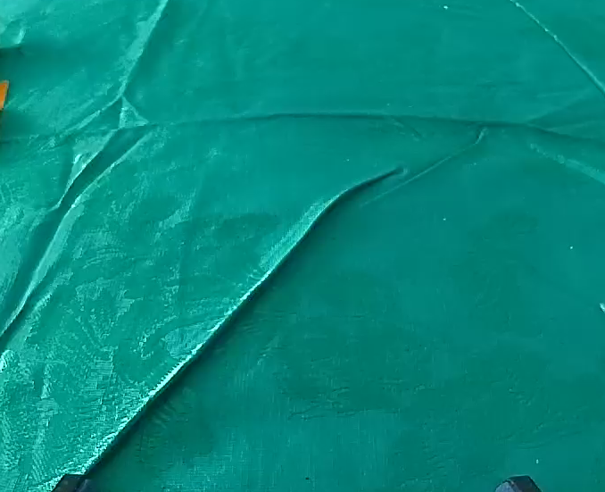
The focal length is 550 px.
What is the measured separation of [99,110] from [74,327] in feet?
0.429

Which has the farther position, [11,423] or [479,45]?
[479,45]

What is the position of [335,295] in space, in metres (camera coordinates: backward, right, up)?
(-0.156, 0.009, -0.014)

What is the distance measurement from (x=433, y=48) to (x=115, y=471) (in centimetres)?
26.4

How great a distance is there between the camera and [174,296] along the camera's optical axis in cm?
15.6

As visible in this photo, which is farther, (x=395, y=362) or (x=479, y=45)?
(x=479, y=45)

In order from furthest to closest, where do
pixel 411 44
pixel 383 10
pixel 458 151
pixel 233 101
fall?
1. pixel 383 10
2. pixel 411 44
3. pixel 233 101
4. pixel 458 151

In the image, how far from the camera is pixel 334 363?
0.139m

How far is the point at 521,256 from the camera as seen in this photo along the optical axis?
0.555ft

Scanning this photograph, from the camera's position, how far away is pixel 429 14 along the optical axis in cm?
33.3

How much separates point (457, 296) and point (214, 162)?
103 mm

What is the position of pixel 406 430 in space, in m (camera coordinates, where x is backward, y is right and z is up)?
(-0.125, 0.025, -0.044)

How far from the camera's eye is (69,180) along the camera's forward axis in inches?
7.90

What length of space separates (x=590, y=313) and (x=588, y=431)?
0.137ft

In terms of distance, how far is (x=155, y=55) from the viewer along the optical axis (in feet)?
0.926

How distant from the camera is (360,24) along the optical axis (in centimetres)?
31.1

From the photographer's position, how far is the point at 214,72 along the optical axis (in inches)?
10.31

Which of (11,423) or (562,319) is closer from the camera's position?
(11,423)

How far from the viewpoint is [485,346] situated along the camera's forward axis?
143 mm

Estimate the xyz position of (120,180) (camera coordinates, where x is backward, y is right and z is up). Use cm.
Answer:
(-19.8, -6.8, 2.6)

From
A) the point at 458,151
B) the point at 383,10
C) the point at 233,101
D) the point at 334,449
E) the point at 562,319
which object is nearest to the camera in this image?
the point at 334,449

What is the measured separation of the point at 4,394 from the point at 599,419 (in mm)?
161

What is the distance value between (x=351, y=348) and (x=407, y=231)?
51mm
